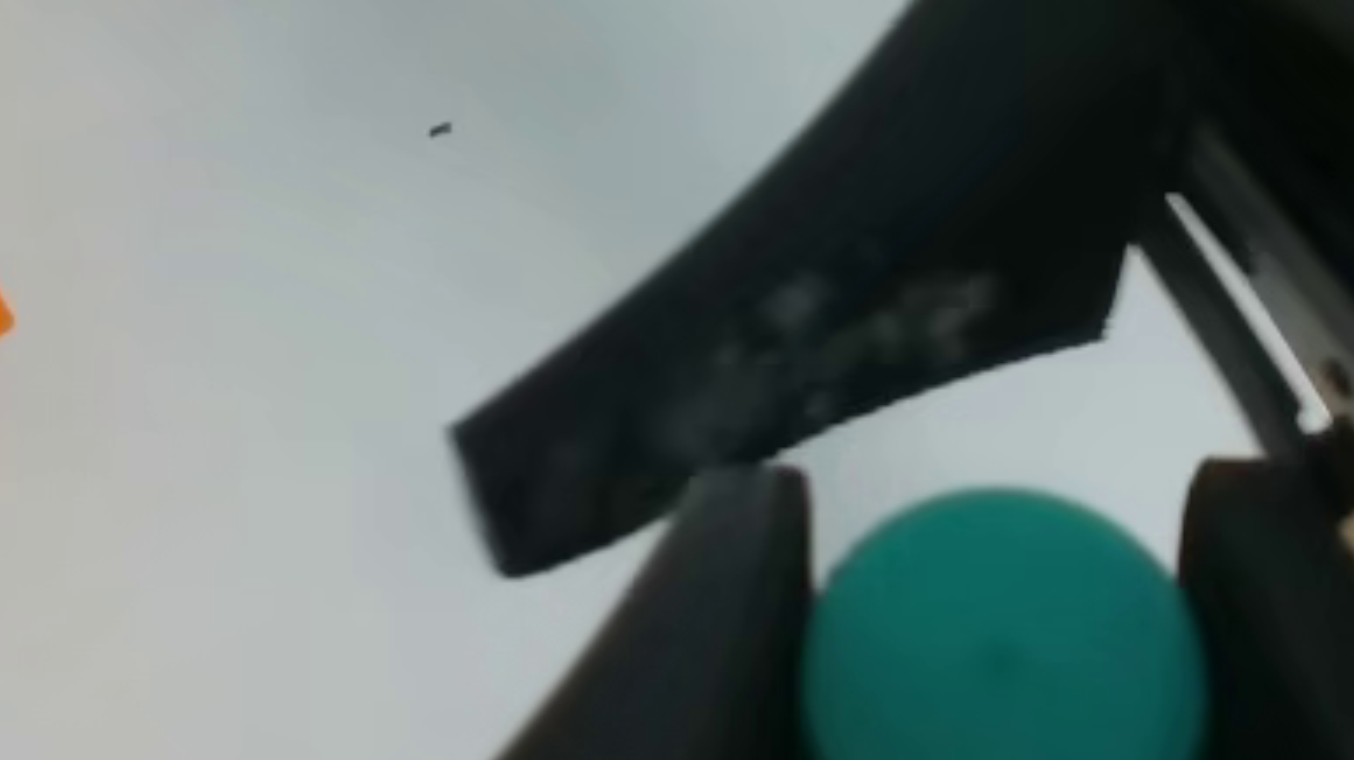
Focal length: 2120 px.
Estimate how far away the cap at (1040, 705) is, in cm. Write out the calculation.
Physical size: about 2.0 cm
Opposite edges: (802, 705), (1208, 705)
Size in pixels = 1208 - 802 = 406 px
Distance = focal length * physical size / size in pixels = 2120 * 2.0 / 406 = 10.4 cm
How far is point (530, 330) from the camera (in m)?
0.479
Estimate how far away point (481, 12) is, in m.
0.516
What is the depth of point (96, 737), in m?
0.361
